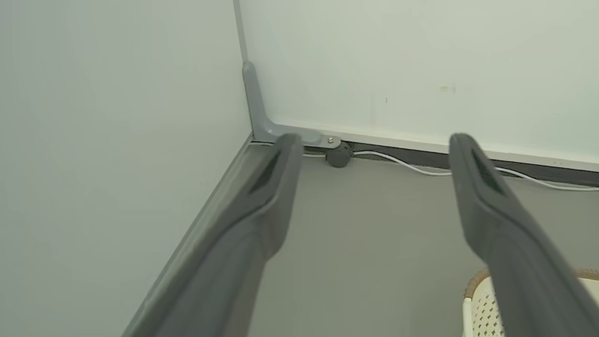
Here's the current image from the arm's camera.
How much greater is the camera distance to the surface at <426, 83> than to the surface at <4, 203>? [cm]
Answer:
32.4
i need the depth for the surface at <505, 47>
[cm]
Answer:
56.1
distance from the surface at <379, 185> to the surface at <204, 117>? [cm]
Answer:
34.9
How far away does the surface at <379, 185> sit from the point where this was shot? [cm]
Answer:
72.3
The surface at <81, 92> and the surface at <204, 117>: which is further from the camera?
Answer:
surface at <204, 117>
How far is the surface at <311, 296> from where the picture was taken? [cm]
Answer:
57.1
